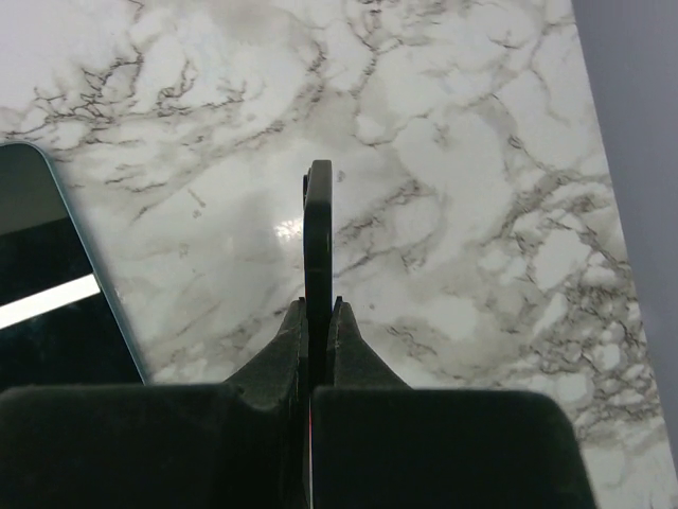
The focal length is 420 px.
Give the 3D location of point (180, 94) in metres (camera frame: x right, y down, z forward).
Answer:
(-0.089, -0.090, 0.229)

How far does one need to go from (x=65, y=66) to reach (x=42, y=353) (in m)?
0.146

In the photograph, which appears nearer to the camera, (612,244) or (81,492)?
(81,492)

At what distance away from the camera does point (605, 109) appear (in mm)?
341

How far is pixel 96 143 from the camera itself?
216 mm

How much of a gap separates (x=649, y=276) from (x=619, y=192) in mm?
79

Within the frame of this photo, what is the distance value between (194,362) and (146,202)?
9.2 centimetres

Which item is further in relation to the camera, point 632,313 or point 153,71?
point 632,313

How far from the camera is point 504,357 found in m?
0.302

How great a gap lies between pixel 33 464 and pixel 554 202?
343mm

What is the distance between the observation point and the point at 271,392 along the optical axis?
0.072m

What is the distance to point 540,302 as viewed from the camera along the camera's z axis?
31.2cm

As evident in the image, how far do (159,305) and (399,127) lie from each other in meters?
0.183

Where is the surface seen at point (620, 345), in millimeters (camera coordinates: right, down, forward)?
(230, 73, 340)

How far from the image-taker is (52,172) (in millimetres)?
201

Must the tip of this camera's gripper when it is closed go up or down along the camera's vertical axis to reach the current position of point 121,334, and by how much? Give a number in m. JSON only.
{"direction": "down", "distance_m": 0.021}

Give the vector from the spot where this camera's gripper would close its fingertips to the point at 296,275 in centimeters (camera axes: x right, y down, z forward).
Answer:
(-2.2, -0.9, 10.3)

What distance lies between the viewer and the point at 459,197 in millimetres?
287

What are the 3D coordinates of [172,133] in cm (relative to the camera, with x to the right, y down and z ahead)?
(-9.4, -6.8, 22.8)

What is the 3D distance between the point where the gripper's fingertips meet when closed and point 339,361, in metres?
0.058

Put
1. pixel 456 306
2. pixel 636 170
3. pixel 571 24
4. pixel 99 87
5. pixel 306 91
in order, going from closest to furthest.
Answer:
1. pixel 99 87
2. pixel 306 91
3. pixel 456 306
4. pixel 571 24
5. pixel 636 170

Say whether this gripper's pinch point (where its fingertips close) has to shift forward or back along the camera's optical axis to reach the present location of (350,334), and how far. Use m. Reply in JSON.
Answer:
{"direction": "back", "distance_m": 0.038}

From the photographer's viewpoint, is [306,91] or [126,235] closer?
[126,235]

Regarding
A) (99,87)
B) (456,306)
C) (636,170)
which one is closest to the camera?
(99,87)

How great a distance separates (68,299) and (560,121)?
1.138ft

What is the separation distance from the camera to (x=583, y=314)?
1.069ft

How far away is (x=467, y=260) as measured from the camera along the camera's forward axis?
29.0cm
